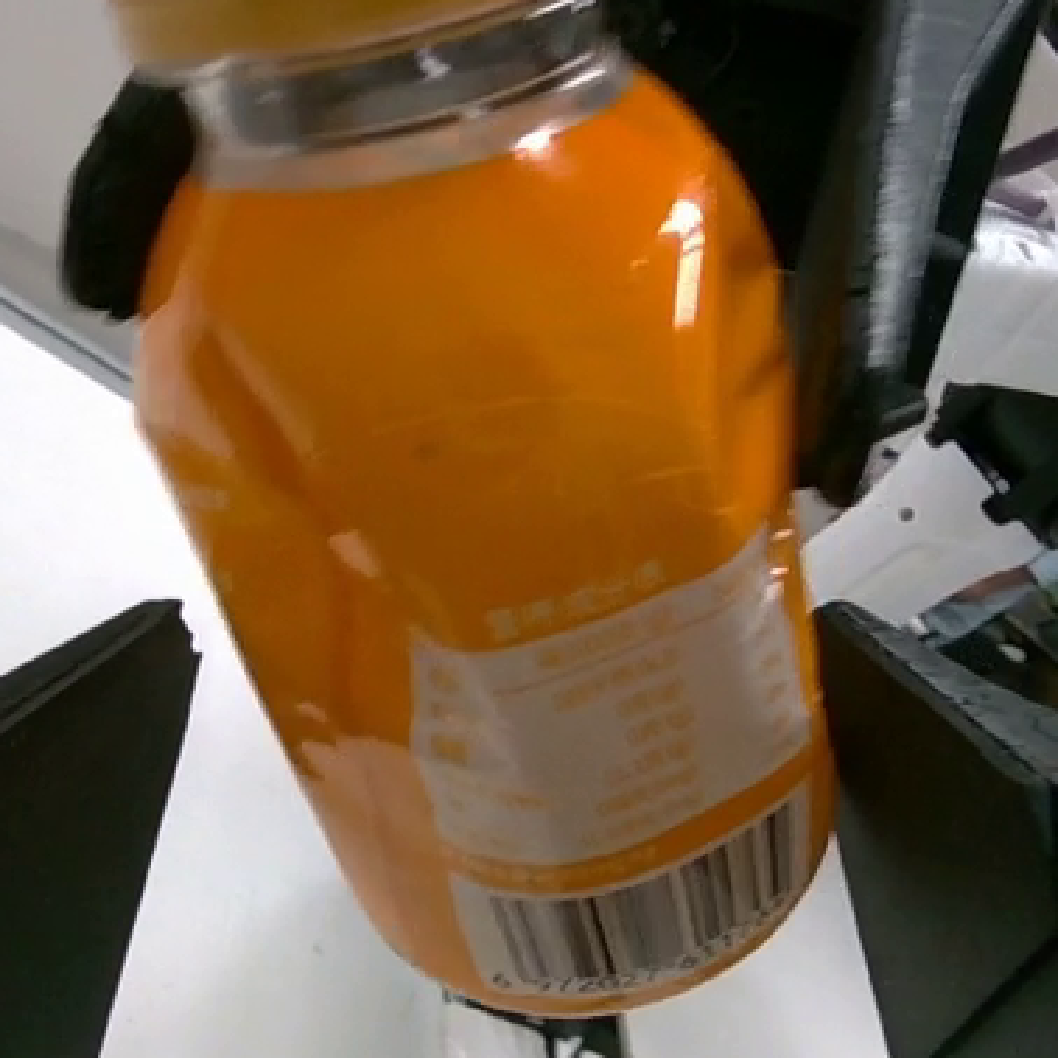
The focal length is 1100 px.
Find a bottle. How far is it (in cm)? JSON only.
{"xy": [471, 426], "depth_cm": 8.4}
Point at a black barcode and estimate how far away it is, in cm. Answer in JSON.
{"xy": [653, 902], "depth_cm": 10.5}
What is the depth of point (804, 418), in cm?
9.7
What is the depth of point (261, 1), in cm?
7.9
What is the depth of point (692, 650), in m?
0.093
